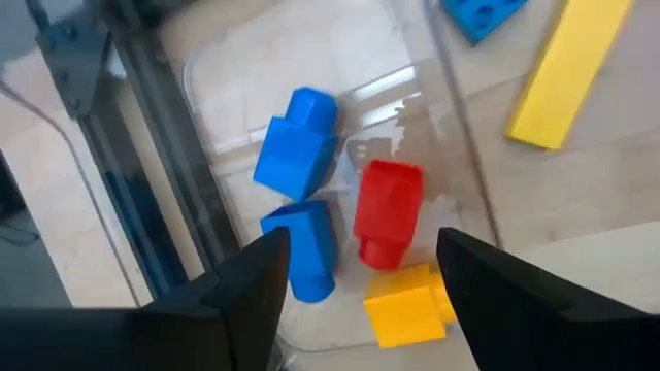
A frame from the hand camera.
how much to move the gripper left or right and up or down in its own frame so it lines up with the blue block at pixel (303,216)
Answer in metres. 0.027 m left and 0.023 m down
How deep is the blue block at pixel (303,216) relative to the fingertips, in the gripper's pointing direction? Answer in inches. approx. 2.9 in
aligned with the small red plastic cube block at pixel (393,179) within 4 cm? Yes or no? yes
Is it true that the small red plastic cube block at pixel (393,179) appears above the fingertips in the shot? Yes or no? yes
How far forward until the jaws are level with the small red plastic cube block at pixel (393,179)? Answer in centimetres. approx. 6.2 cm
